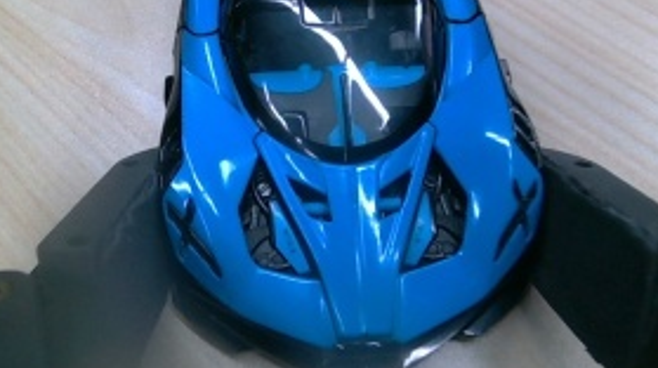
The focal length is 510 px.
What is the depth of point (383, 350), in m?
0.083
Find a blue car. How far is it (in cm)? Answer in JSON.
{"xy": [350, 152], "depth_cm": 7.8}
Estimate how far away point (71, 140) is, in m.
0.120
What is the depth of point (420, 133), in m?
0.080
